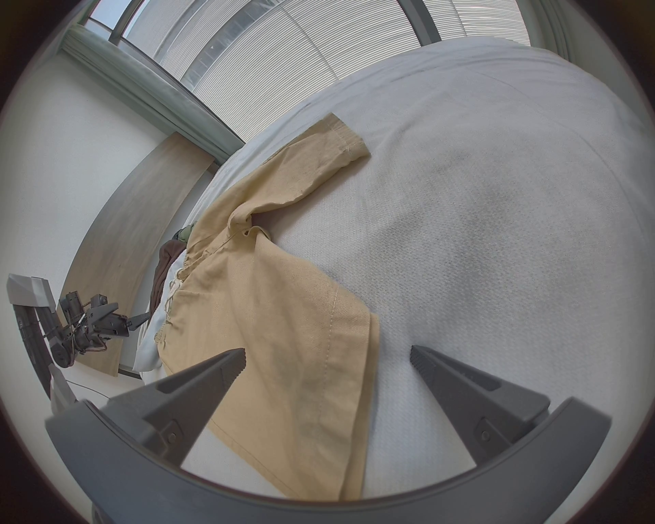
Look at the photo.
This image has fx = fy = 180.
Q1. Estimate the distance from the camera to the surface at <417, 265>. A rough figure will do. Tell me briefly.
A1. Close to 10 centimetres.

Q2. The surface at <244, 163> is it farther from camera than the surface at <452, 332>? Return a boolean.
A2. true

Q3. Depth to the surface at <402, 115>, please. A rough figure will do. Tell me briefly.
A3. 18 centimetres or so.

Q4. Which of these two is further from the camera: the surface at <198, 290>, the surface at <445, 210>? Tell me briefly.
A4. It would be the surface at <198, 290>.

